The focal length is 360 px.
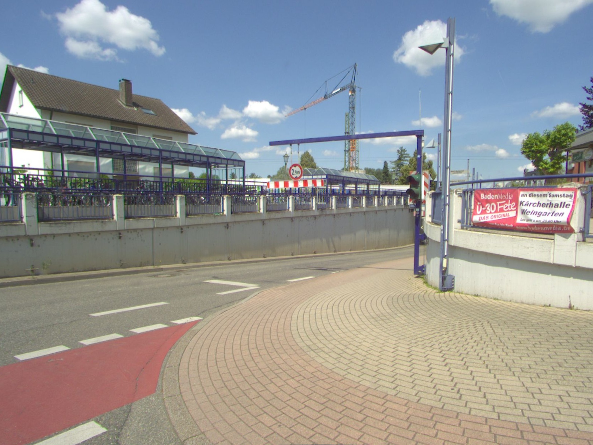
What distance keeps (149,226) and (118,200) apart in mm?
1434

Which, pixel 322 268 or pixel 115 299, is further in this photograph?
pixel 322 268

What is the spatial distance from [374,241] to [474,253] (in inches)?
988

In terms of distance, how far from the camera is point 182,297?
341 inches

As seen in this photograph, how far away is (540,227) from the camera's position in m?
5.48

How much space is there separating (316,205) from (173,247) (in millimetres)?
10750

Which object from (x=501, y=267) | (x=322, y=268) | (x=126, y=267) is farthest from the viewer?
(x=322, y=268)

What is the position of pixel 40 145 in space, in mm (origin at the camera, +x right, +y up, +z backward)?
(-9745, 2831, -14598)

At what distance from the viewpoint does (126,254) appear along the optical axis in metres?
13.3

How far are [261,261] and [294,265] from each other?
2184mm

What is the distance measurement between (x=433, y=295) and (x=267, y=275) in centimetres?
694

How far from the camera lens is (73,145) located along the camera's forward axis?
557 inches

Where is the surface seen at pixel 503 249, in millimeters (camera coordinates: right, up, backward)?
(3623, -444, -6153)

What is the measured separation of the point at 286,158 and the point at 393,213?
41.8ft

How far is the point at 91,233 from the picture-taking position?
12260 millimetres

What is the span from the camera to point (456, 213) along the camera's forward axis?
7499 mm

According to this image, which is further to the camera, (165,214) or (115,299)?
(165,214)

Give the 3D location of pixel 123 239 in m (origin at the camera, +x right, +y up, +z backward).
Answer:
(-6.03, -0.56, -13.18)

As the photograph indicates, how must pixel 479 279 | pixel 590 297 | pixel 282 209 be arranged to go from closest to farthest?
1. pixel 590 297
2. pixel 479 279
3. pixel 282 209

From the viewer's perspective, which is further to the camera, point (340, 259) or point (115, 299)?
point (340, 259)

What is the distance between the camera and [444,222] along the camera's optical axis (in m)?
7.61

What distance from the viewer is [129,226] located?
13.2 metres

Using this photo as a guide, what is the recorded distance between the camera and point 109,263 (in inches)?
503
